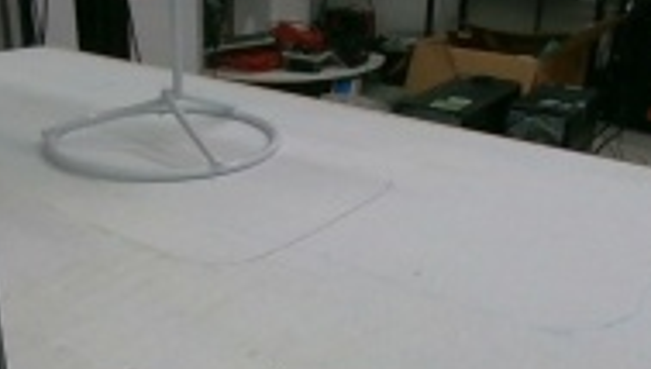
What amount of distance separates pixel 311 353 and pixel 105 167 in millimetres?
193

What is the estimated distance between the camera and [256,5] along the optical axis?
313.9 cm

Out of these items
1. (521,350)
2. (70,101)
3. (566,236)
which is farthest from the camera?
(70,101)

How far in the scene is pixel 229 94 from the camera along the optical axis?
55.3cm

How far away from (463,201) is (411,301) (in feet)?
0.346

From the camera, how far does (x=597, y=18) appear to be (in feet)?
9.525

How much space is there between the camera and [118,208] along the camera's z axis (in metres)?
0.346

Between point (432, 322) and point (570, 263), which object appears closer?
point (432, 322)

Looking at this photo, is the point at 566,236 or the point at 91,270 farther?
the point at 566,236

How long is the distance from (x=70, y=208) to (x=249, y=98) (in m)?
0.225

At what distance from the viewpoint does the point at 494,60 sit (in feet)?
8.668

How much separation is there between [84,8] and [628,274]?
1.322 m

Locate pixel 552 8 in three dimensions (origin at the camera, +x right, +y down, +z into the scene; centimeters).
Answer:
(94.2, -73.0, 322.8)

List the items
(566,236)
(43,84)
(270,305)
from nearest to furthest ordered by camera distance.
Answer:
(270,305), (566,236), (43,84)

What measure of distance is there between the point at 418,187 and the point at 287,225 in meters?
0.081

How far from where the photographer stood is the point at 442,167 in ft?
1.353

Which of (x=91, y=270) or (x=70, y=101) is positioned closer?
(x=91, y=270)

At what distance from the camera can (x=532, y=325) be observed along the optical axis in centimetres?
26.1

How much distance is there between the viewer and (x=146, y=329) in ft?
0.814

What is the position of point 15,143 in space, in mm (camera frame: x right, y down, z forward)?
(-185, -25, 435)

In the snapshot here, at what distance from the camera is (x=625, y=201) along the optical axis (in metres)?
0.372

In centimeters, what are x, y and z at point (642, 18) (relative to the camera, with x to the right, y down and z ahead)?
(106.7, -55.6, 263.1)

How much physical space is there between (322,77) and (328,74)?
3.8 centimetres
